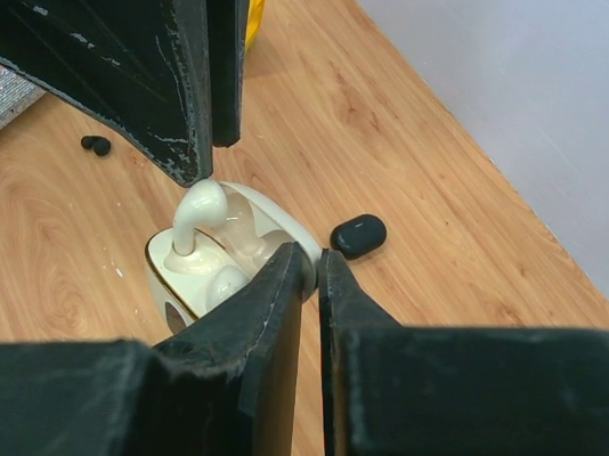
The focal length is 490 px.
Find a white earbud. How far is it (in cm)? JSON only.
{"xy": [202, 209], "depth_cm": 14.8}
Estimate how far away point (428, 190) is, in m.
0.603
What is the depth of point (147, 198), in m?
0.468
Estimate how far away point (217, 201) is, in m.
0.150
